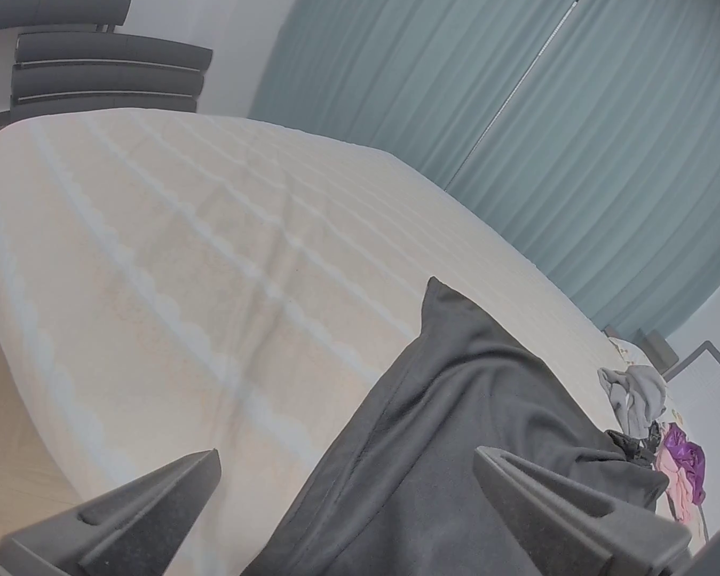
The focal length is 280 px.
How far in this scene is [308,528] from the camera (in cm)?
9.5

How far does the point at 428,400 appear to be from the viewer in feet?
0.603

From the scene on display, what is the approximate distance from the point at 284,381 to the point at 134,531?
0.121m

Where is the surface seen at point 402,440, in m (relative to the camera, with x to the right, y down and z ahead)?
(0.027, 0.092, 0.152)

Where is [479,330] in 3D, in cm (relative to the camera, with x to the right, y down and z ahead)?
(13.9, 4.7, 30.6)

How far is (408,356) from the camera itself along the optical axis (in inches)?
8.60

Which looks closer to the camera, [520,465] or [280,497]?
[520,465]

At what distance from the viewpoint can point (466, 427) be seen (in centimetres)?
18.7

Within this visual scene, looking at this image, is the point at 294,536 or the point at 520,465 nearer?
the point at 520,465

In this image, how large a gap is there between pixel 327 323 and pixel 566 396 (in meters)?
0.360

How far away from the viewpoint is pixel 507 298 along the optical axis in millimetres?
512

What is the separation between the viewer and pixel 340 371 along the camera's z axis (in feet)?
0.604

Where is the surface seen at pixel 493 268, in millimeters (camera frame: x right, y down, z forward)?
(321, -52, 633)

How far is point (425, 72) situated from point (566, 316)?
1.484 m

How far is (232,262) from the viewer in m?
0.208

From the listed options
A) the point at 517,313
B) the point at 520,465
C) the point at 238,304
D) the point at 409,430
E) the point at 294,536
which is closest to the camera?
the point at 520,465

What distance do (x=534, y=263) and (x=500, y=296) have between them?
1.252 meters

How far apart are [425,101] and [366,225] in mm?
1489

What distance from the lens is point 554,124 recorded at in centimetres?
119.2

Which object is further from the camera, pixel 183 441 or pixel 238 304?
pixel 238 304

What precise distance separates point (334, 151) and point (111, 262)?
690 mm

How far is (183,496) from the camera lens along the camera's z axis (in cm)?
5.8

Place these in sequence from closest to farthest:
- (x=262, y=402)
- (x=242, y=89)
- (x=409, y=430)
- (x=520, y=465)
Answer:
(x=520, y=465) → (x=262, y=402) → (x=409, y=430) → (x=242, y=89)
